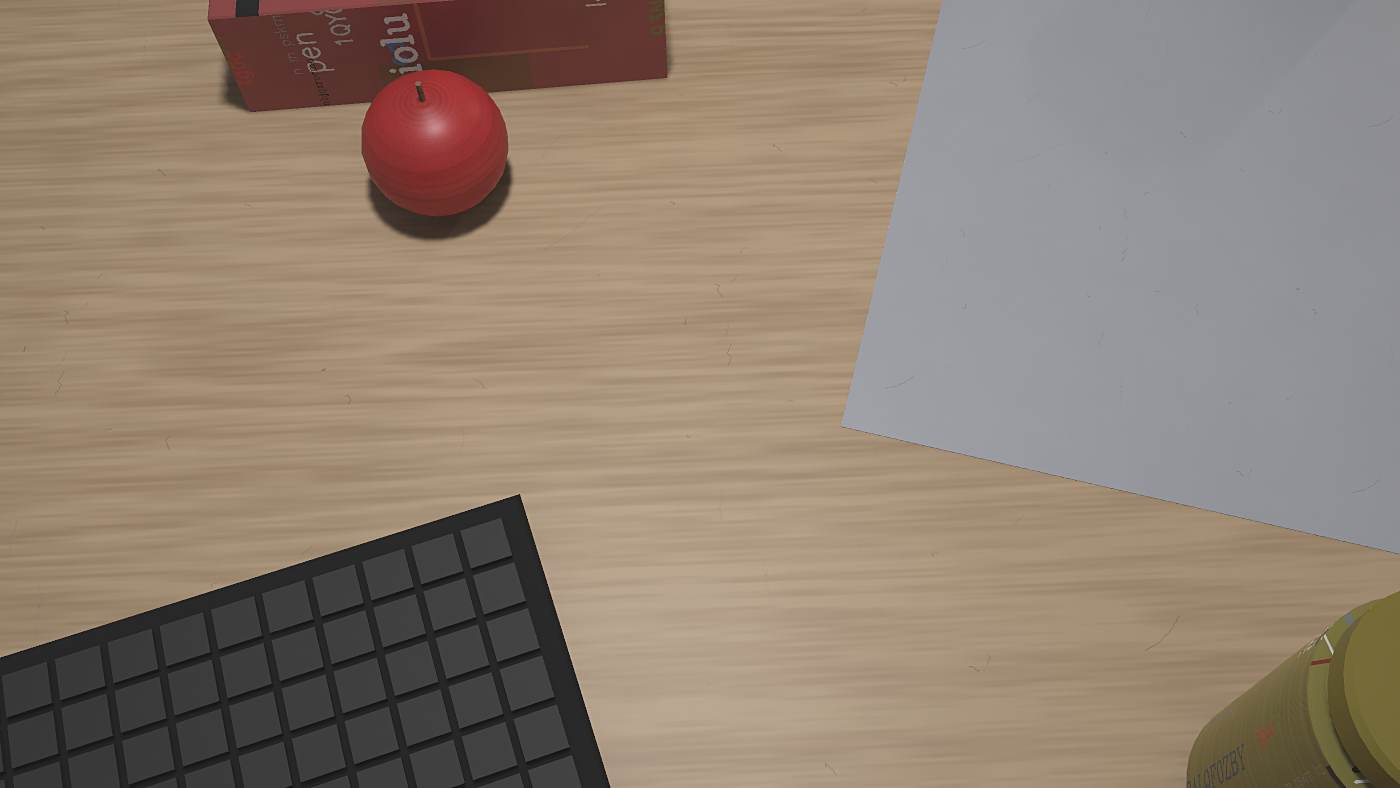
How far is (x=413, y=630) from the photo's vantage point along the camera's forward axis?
0.502 metres

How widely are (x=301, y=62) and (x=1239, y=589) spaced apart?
452 mm

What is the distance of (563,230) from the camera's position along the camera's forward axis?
60.4cm

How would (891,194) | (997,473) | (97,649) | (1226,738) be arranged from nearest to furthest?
(1226,738) < (97,649) < (997,473) < (891,194)

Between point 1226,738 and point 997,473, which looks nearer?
point 1226,738

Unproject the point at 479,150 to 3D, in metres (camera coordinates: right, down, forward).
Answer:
(-0.092, -0.101, 0.570)

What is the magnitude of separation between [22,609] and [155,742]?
0.291 feet

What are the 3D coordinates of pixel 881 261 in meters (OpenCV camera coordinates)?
(0.079, -0.058, 0.594)

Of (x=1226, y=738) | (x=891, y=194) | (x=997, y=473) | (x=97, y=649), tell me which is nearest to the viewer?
(x=1226, y=738)

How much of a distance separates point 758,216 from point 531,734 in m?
0.249

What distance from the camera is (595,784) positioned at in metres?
0.479

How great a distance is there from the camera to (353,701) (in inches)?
19.29

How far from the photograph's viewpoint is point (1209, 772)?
0.462 metres

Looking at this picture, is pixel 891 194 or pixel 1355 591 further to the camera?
pixel 891 194

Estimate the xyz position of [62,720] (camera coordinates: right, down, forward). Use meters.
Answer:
(-0.229, 0.117, 0.491)

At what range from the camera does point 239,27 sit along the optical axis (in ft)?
1.924

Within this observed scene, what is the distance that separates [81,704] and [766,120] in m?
0.374

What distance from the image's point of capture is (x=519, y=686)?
19.37 inches

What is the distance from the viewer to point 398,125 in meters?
0.562

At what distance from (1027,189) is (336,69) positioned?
314 mm

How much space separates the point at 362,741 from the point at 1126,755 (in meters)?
0.274

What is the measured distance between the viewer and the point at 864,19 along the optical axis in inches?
25.93
